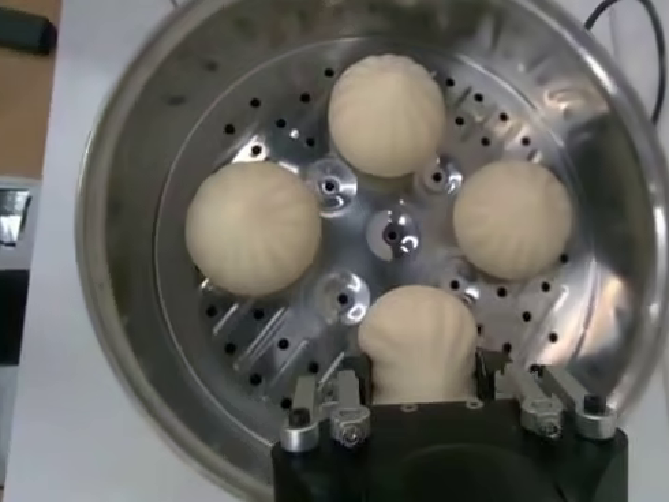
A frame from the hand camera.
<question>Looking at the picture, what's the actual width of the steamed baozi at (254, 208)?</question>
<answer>72 mm</answer>
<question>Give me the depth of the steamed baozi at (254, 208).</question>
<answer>235 mm</answer>
